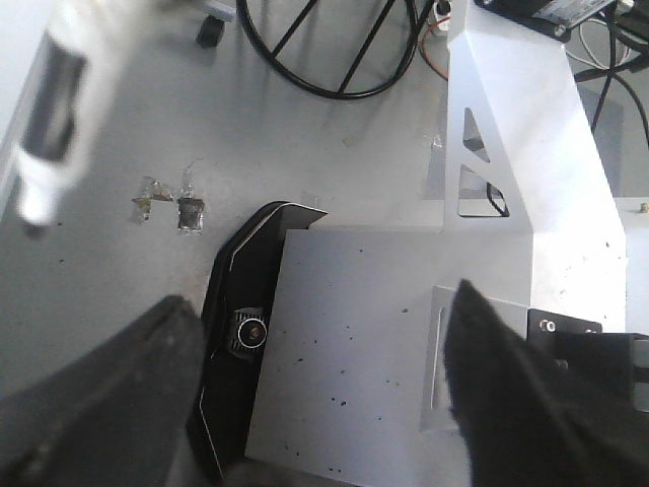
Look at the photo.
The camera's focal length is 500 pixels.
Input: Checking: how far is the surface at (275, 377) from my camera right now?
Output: 0.823 meters.
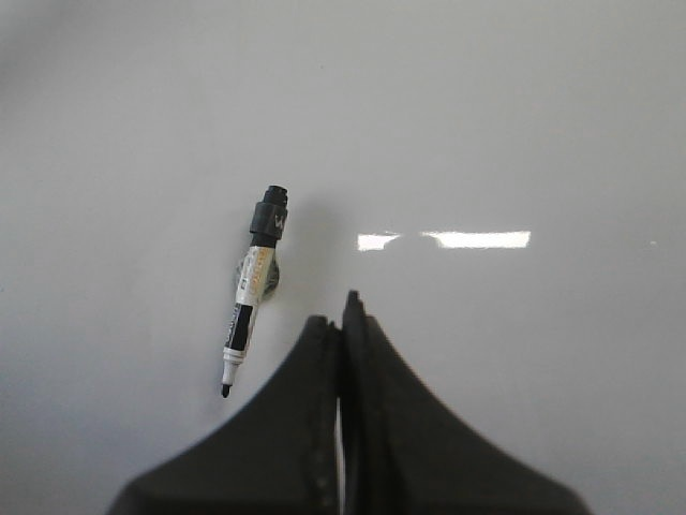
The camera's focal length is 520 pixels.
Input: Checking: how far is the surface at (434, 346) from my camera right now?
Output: 0.364 meters.
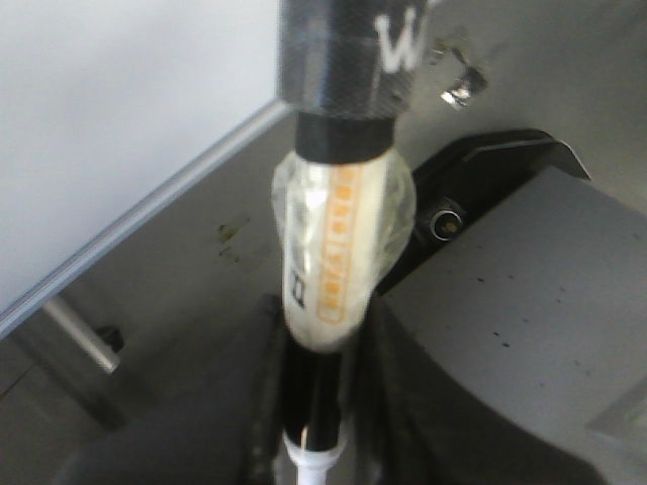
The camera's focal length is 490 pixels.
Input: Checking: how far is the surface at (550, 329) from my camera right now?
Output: 0.594 meters.
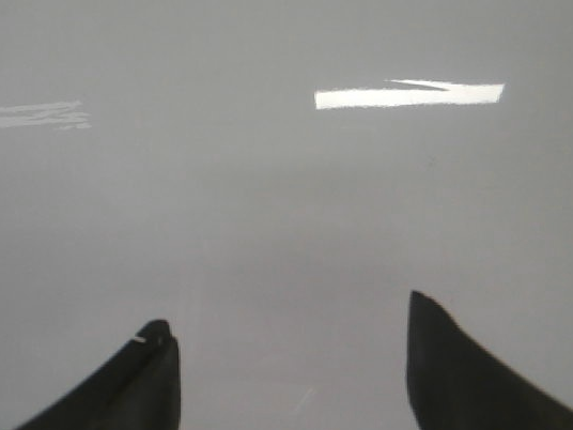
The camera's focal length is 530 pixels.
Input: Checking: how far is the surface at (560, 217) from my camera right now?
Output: 0.360 meters.
